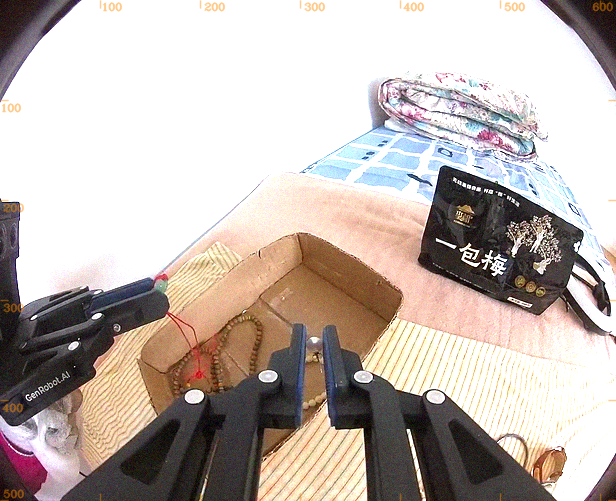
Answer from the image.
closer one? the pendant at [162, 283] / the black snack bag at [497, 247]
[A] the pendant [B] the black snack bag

[A]

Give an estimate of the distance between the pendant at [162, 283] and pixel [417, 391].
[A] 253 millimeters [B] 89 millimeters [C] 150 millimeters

[A]

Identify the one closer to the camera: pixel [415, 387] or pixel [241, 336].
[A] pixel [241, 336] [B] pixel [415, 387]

[B]

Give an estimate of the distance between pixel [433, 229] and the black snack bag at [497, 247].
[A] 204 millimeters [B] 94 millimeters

[B]

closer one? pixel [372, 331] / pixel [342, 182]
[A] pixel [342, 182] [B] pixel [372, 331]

[B]

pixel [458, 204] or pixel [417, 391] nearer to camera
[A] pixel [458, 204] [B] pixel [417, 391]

[B]

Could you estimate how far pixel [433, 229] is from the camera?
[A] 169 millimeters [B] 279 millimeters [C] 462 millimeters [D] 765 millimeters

[B]

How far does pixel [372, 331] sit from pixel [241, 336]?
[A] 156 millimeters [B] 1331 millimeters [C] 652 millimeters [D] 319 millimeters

[A]

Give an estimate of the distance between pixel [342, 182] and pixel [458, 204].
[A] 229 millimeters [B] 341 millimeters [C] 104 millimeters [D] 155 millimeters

[B]

